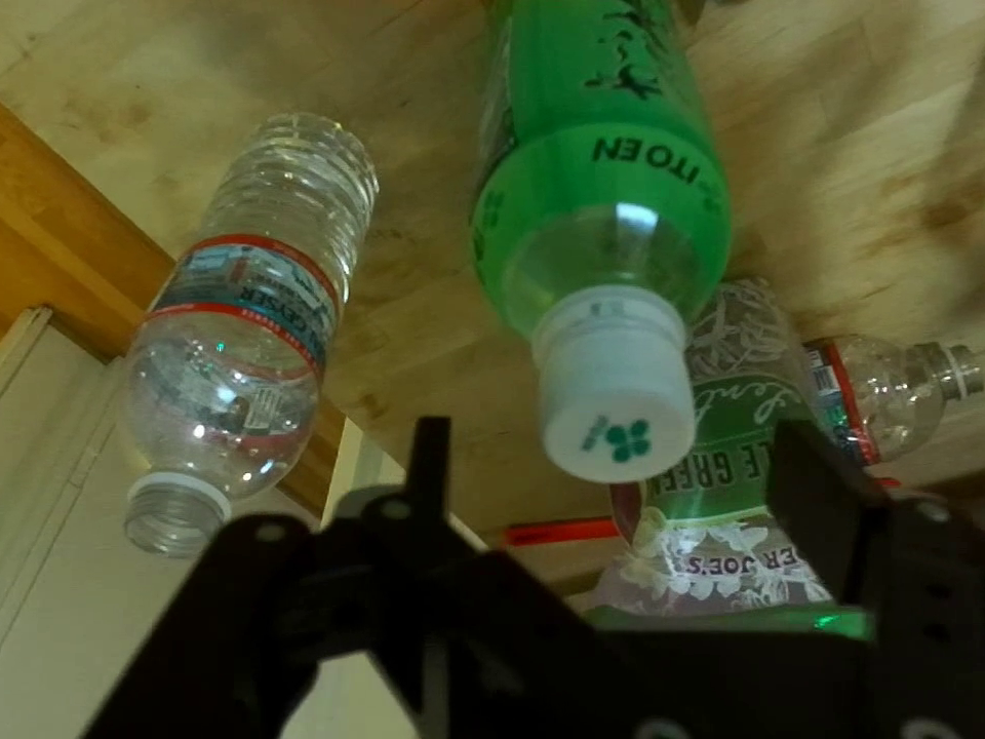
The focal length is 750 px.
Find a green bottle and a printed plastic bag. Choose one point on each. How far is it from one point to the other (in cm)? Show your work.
Green bottle: at (601, 206), depth ≈ 16.0 cm
Printed plastic bag: at (732, 482), depth ≈ 28.1 cm
Offset across the image ≈ 10.4 cm
Depth offset = 28.1 - 16.0 = 12.1 cm
Total distance = √(offset across the image² + depth offset²) = √(10.4² + 12.1²) = 16.0 cm
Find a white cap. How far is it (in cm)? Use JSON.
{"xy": [619, 401], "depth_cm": 13.6}
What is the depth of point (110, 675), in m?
1.563
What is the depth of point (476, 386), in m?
0.442
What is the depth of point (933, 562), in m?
0.100
